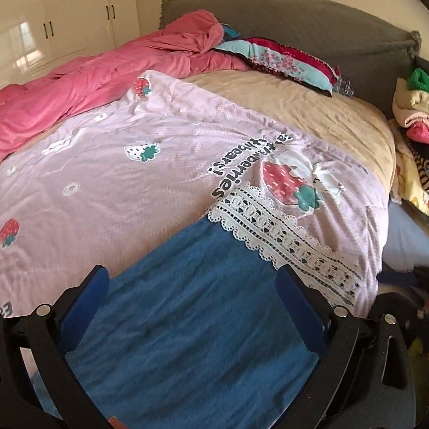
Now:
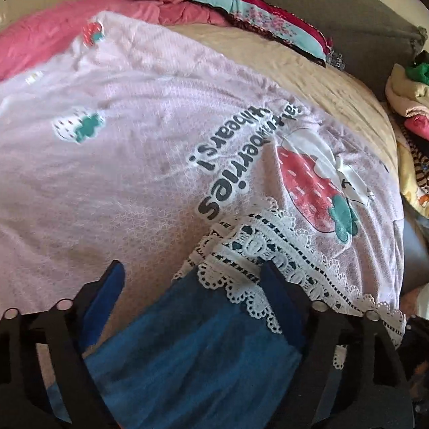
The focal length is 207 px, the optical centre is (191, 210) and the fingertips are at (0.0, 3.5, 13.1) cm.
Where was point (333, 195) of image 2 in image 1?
[300, 185]
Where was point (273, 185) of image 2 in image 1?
[256, 181]
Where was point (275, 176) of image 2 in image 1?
[258, 177]
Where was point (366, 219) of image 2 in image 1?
[330, 200]
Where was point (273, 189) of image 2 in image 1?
[256, 183]
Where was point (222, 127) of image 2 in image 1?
[230, 152]
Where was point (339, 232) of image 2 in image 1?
[301, 205]
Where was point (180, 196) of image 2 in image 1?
[202, 187]
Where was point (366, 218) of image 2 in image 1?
[330, 199]
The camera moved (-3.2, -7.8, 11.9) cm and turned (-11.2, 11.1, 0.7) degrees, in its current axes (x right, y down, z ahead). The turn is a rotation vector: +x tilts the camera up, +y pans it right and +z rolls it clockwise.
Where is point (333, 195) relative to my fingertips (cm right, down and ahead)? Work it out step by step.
In image 1: (300, 185)
Lens distortion: too large to triangulate
Depth ≈ 16.7 cm
Right of the camera ≈ 13.9 cm
Down from the camera ≈ -1.5 cm
Offset = (right, down, depth) − fingertips = (13.9, -1.5, 16.7) − (0.0, 3.5, 13.1) = (13.9, -5.0, 3.6) cm
Between the fingers? no
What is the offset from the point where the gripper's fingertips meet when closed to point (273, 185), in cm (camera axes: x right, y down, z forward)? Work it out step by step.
In image 1: (256, 181)
Lens distortion: small
With the camera's turn undone = (256, 181) rotated by (11.2, -11.1, -0.7) degrees = (215, 139)
Parallax in x = 215 − 273 = -58 px
Pixels from centre = 215 − 191 = 24 px
Depth = (focal length × move right − pixels from centre × move ahead) ÷ parallax = (207 × (-3.2) − 24 × 11.9) ÷ (-58) = (-662.4 − 285.6) ÷ (-58) = -948 ÷ (-58) = 16.3 cm
Right of the camera ≈ 6.9 cm
Down from the camera ≈ -2.1 cm
Offset = (right, down, depth) − fingertips = (6.9, -2.1, 16.3) − (0.0, 3.5, 13.1) = (6.9, -5.6, 3.2) cm
Between the fingers? no
